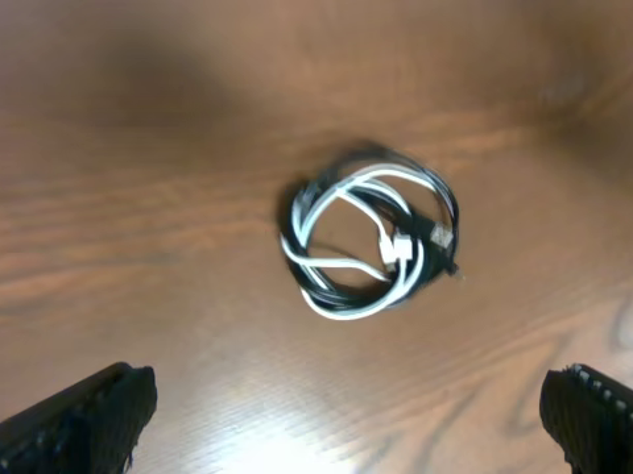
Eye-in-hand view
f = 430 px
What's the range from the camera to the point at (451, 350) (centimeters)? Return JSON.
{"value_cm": 34.5}
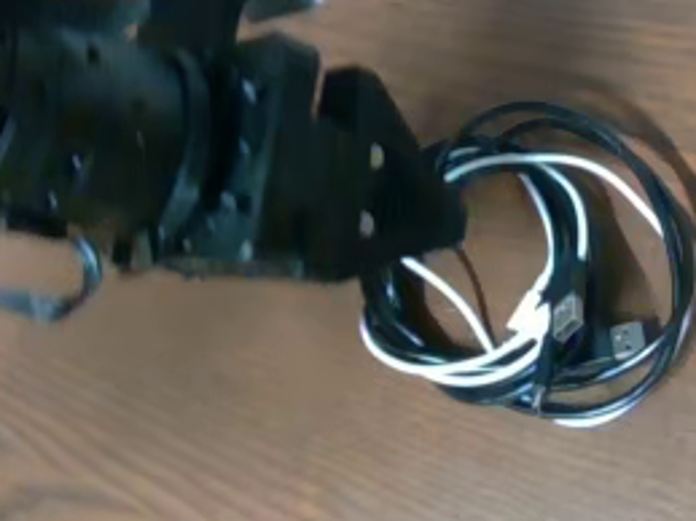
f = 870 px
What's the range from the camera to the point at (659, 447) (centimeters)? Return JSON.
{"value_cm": 29.9}
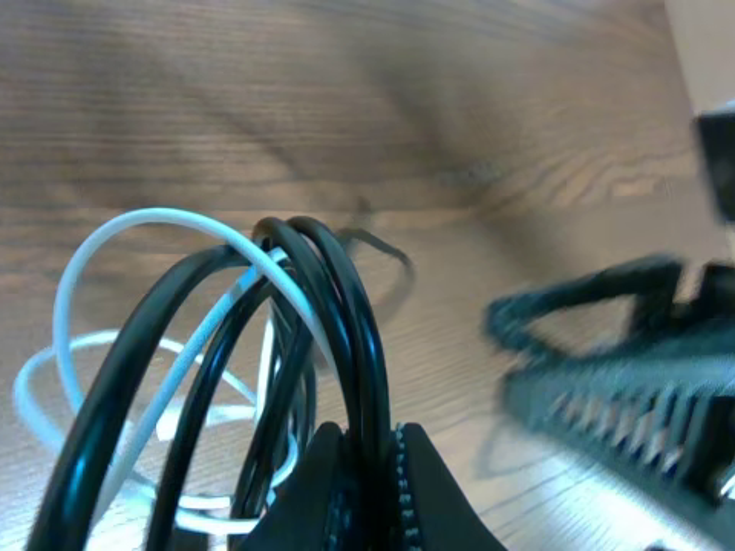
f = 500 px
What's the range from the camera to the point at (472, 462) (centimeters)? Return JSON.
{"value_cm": 42.1}
